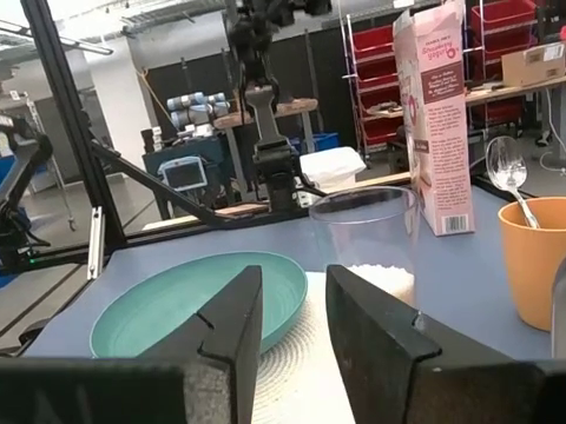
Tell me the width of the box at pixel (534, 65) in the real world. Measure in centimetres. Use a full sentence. In reality, the box at pixel (534, 65) is 23.7 cm wide.
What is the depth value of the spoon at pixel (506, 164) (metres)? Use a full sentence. The estimated depth of the spoon at pixel (506, 164) from the camera is 0.341 m.
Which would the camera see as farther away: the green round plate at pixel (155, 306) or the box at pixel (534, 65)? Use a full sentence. Depth comparison of the green round plate at pixel (155, 306) and the box at pixel (534, 65): the farther is the box.
